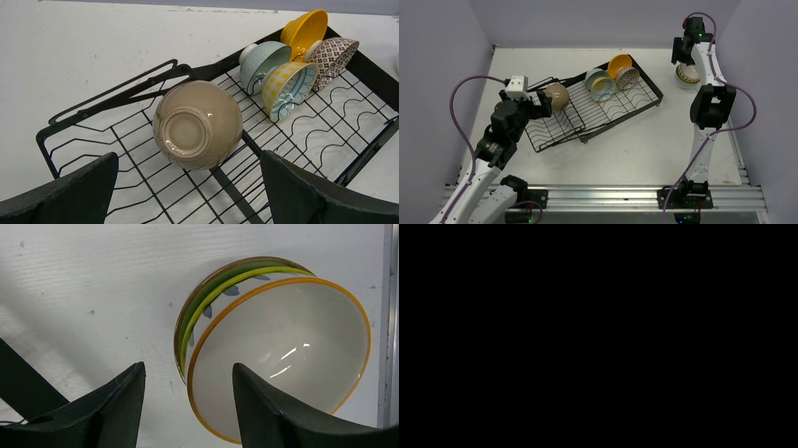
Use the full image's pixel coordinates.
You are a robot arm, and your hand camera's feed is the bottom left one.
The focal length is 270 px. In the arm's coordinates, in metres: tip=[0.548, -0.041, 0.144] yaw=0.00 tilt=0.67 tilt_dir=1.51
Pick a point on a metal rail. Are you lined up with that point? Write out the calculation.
Metal rail: pixel (394, 297)
Spot straight below the gripper: (186, 357)
Error right in the picture ~ 0.215 m
Error up in the picture ~ 0.030 m
Picture right, in the arm's axes = (cos(yaw), sin(yaw)) = (cos(0.00), sin(0.00)) = (1.000, 0.000)
Picture up, in the arm's axes = (-sin(yaw), cos(yaw)) = (0.000, 1.000)
Move = error right * picture right + error up * picture up = 0.215 * (1.000, 0.000) + 0.030 * (0.000, 1.000) = (0.215, 0.030) m
New position = tip + move = (0.548, -0.041) + (0.215, 0.030) = (0.763, -0.011) m
Distance to move = sqrt(0.215**2 + 0.030**2) = 0.217 m
Lined up (within 0.02 m)? 0.217 >= 0.02, so no
